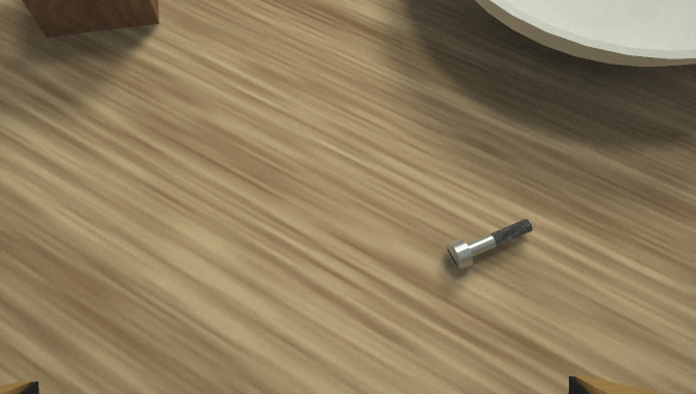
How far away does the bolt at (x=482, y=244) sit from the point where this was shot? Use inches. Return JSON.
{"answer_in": 6}
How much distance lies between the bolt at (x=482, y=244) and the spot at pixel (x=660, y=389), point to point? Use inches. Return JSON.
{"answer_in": 2}
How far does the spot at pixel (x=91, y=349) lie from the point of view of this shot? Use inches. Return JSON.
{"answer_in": 5}
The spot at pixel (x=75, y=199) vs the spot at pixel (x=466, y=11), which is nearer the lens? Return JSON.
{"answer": "spot at pixel (x=75, y=199)"}
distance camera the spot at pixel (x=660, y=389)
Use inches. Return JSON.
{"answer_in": 5}
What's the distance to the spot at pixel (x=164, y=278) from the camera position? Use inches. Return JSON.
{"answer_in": 6}
